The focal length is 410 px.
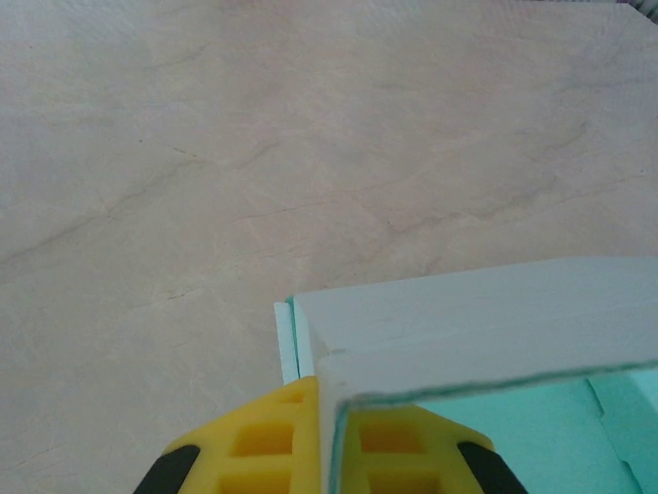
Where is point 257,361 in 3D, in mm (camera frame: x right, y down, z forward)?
(-32, 56, 199)

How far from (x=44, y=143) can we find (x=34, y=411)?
18.0 cm

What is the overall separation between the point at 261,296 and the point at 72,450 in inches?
4.18

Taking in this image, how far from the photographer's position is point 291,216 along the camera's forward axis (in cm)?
25.6

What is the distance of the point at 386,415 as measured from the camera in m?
0.072

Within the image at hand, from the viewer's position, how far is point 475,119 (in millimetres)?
343

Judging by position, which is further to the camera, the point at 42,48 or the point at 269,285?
the point at 42,48

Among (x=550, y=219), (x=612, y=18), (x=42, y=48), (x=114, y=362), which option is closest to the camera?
(x=114, y=362)

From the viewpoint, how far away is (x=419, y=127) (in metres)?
0.328

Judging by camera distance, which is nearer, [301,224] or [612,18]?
[301,224]

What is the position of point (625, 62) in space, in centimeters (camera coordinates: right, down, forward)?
(33.7, -20.7, 44.6)

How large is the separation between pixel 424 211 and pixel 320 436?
0.225 meters

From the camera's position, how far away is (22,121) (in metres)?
0.277

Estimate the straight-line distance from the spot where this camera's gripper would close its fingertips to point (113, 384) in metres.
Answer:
0.136

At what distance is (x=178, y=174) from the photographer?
26.6cm

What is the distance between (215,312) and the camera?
21.1cm

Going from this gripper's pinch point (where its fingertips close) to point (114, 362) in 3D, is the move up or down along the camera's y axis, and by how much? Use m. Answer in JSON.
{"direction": "down", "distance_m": 0.019}

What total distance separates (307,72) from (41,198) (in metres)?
0.230

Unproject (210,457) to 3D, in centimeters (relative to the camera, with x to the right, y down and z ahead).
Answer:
(-1.7, 3.1, 6.0)

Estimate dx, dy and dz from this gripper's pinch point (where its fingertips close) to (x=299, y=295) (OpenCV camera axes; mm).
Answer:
(-13, -11, 111)

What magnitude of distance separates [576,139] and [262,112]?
26.8cm

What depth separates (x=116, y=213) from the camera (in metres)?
0.241

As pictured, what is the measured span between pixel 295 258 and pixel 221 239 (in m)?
0.045

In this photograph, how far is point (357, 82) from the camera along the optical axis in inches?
14.00

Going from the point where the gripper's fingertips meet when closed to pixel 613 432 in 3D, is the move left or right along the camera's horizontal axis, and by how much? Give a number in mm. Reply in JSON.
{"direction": "right", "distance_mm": 136}

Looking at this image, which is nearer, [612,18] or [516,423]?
[516,423]

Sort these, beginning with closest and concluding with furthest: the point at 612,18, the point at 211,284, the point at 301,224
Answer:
the point at 211,284 → the point at 301,224 → the point at 612,18
